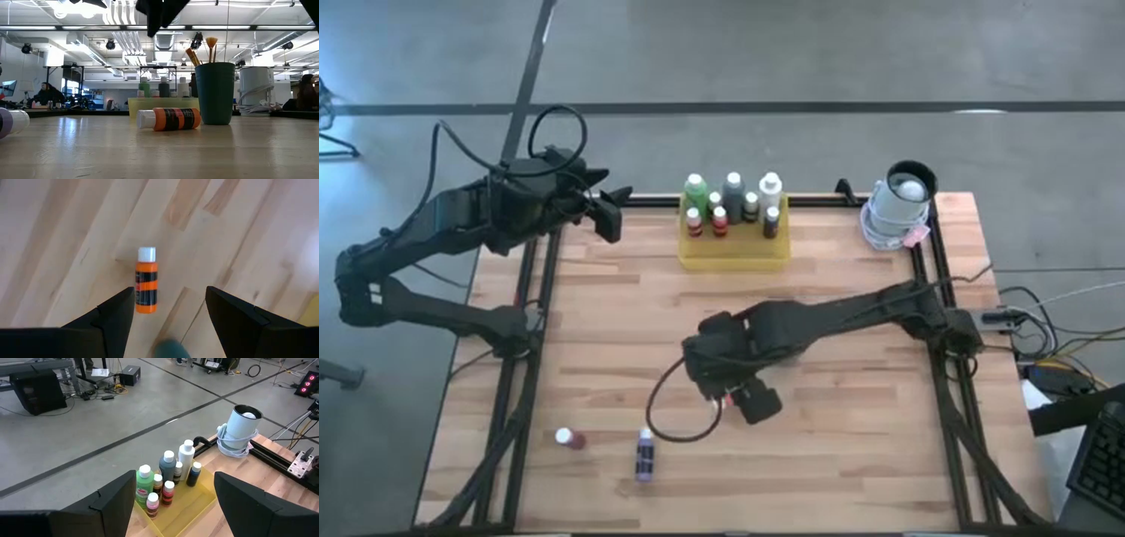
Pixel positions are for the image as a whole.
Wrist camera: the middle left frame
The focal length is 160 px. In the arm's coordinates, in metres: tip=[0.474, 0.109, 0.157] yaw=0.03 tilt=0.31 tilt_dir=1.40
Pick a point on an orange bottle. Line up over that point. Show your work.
Orange bottle: pixel (145, 281)
Spot straight below the gripper: (158, 272)
Gap right in the image ≈ -0.021 m
Gap up in the image ≈ -0.009 m
Image right, in the arm's axes = (cos(yaw), sin(yaw)) = (cos(0.03), sin(0.03)) = (1.000, 0.030)
Image up, in the arm's axes = (-sin(yaw), cos(yaw)) = (-0.030, 1.000)
Move = gap right × image right + gap up × image up = -0.021 × (1.000, 0.030) + (-0.009) × (-0.030, 1.000) = (-0.021, -0.010) m
Target = tip + move = (0.474, 0.109) + (-0.021, -0.010) = (0.453, 0.099) m
Length of the move = √((-0.021)² + (-0.010)²) = 0.023 m
Lined up before moving (within 0.02 m)? 0.023 ≥ 0.02, so no
